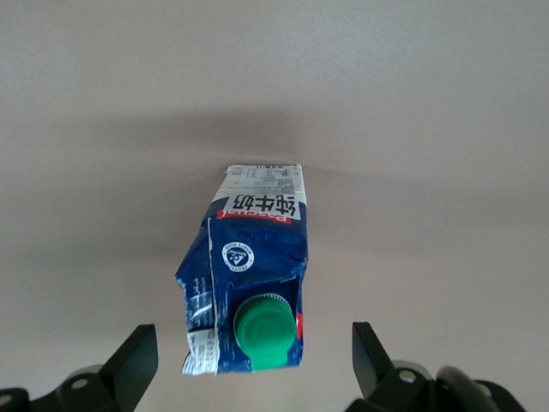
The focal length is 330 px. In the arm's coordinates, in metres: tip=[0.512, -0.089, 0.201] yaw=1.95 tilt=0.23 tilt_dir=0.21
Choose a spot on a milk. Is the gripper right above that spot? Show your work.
Milk: at (256, 258)
Spot straight below the gripper: (254, 328)
Gap right in the picture ≈ -0.001 m
Gap up in the picture ≈ 0.026 m
Picture right, in the arm's axes = (cos(yaw), sin(yaw)) = (cos(1.95), sin(1.95)) = (-0.370, 0.929)
Picture up, in the arm's axes = (-sin(yaw), cos(yaw)) = (-0.929, -0.370)
Move = gap right · picture right + gap up · picture up = -0.001 · (-0.370, 0.929) + 0.026 · (-0.929, -0.370) = (-0.024, -0.011) m
New position = tip + move = (0.512, -0.089) + (-0.024, -0.011) = (0.488, -0.100) m
Length of the move = √((-0.024)² + (-0.011)²) = 0.026 m
Lined up (within 0.02 m)? 0.026 ≥ 0.02, so no
